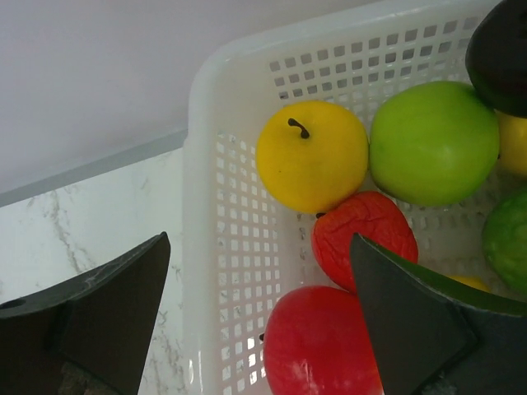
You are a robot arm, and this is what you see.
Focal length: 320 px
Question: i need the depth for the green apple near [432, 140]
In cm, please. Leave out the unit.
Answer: 18.1

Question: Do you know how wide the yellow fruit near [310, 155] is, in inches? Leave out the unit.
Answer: 2.9

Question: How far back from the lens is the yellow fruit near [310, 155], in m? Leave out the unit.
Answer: 0.203

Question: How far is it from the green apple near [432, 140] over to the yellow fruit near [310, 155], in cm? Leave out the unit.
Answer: 7.0

